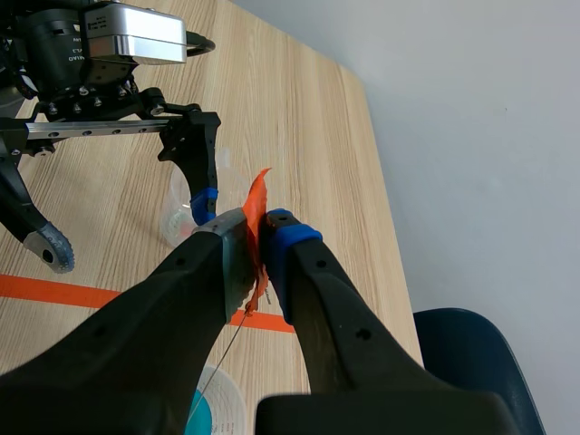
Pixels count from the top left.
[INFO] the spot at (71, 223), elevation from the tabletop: 0.0 centimeters.
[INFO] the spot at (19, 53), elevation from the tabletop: 20.8 centimeters.
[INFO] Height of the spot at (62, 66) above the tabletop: 21.4 centimeters.
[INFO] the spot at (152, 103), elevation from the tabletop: 20.3 centimeters.
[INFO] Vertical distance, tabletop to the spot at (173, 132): 17.4 centimeters.
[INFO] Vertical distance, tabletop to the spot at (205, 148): 18.2 centimeters.
